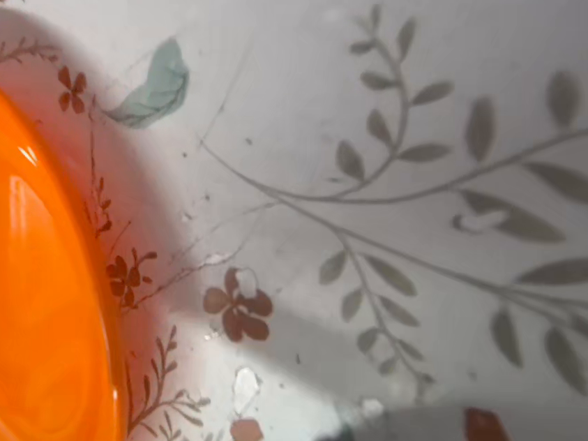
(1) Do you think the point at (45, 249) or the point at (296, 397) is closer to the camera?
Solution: the point at (296, 397)
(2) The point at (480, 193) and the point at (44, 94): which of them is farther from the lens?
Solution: the point at (44, 94)
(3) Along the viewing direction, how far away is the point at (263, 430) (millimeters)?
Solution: 109 mm
